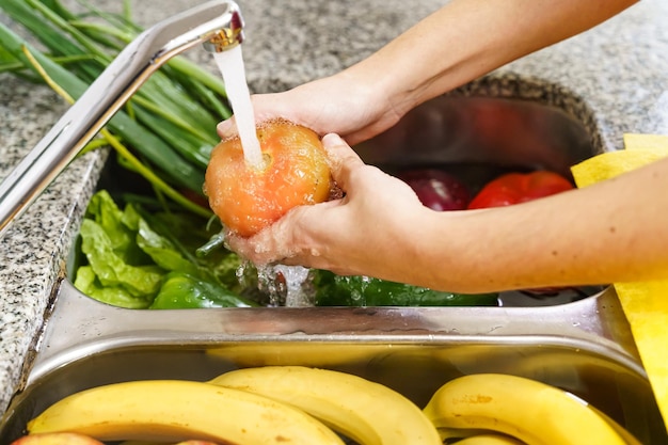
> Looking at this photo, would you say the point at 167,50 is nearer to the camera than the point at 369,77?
Yes.
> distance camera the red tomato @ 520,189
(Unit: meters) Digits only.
0.864
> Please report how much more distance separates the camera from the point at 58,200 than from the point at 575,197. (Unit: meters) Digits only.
0.162
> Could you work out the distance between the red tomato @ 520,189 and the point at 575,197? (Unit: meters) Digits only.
0.279
